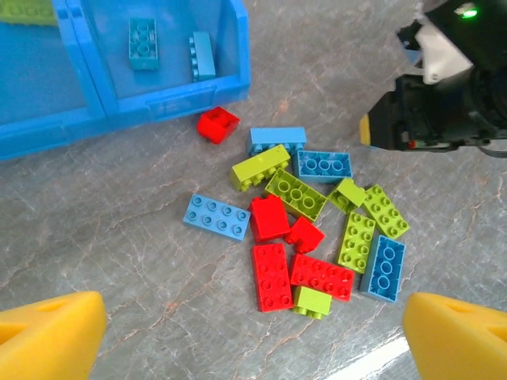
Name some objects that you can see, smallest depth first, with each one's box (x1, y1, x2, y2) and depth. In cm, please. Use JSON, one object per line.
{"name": "green toy brick", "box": [292, 287, 332, 320], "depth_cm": 29.3}
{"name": "red toy brick", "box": [252, 243, 293, 312], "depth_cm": 30.3}
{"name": "red toy brick", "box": [249, 195, 290, 243], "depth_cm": 31.4}
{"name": "red toy brick", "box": [284, 217, 325, 254], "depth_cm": 31.5}
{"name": "red toy brick", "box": [290, 254, 354, 302], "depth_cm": 31.7}
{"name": "blue toy brick", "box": [183, 194, 250, 241], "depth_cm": 31.8}
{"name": "green toy brick", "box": [230, 145, 290, 192], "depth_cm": 32.9}
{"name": "blue toy brick", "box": [360, 235, 406, 302], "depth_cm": 32.9}
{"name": "red toy brick", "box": [197, 107, 240, 144], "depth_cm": 33.6}
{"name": "green toy brick", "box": [327, 178, 366, 214], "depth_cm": 33.7}
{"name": "green toy brick", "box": [265, 169, 326, 222], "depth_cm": 33.7}
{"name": "green toy brick", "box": [337, 212, 375, 274], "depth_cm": 34.0}
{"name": "blue toy brick", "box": [246, 127, 307, 156], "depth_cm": 35.1}
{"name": "blue plastic bin", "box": [0, 0, 250, 160], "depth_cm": 35.9}
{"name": "green toy brick", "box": [363, 185, 410, 239], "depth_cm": 36.0}
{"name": "blue toy brick", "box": [189, 32, 215, 82], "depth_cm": 36.3}
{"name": "blue toy brick", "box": [129, 18, 159, 70], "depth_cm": 36.4}
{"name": "blue toy brick", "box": [293, 150, 353, 184], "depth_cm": 36.4}

